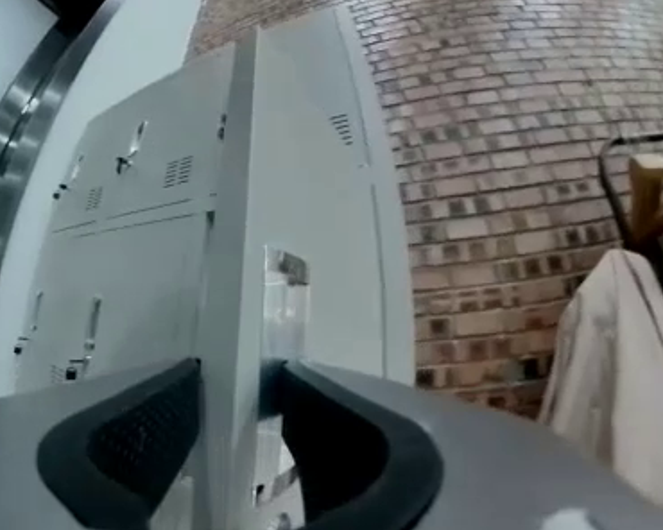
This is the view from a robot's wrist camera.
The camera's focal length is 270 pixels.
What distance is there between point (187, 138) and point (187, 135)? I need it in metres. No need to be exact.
0.01

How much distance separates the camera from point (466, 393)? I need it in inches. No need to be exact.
26

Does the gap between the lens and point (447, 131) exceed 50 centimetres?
Yep.

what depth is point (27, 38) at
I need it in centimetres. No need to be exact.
38

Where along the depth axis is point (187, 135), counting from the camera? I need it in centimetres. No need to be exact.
45

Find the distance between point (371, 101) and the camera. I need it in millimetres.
388

